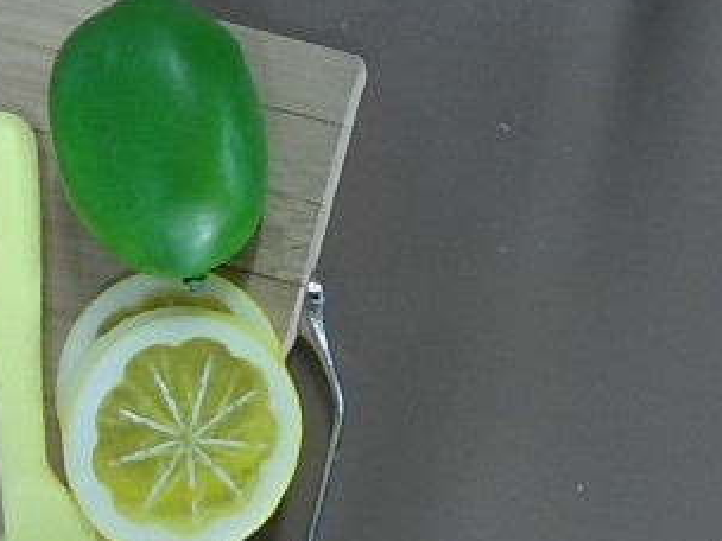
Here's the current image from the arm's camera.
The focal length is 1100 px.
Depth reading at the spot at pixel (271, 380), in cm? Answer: 28.0 centimeters
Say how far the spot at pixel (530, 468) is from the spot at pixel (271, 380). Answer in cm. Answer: 8.0 centimeters
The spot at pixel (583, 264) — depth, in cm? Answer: 31.1 centimeters
